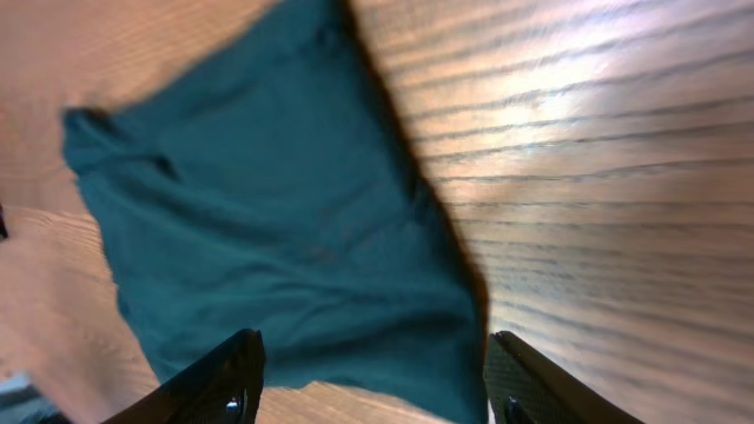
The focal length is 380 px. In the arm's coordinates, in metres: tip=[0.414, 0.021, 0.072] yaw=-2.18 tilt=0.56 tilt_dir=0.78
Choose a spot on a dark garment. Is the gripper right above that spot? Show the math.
Dark garment: pixel (263, 205)
Where the gripper would land: (476, 240)
Gap right in the image ≈ -0.115 m
Gap up in the image ≈ -0.001 m
Image right, in the arm's axes = (cos(yaw), sin(yaw)) = (cos(-2.18), sin(-2.18)) = (-0.572, -0.820)
Image up, in the arm's axes = (-sin(yaw), cos(yaw)) = (0.820, -0.572)
Move = gap right × image right + gap up × image up = -0.115 × (-0.572, -0.820) + (-0.001) × (0.820, -0.572) = (0.065, 0.095) m
Goal = tip + move = (0.414, 0.021) + (0.065, 0.095) = (0.479, 0.116) m
Distance to move = √(0.065² + 0.095²) = 0.115 m
Lined up (within 0.02 m)? 0.115 ≥ 0.02, so no
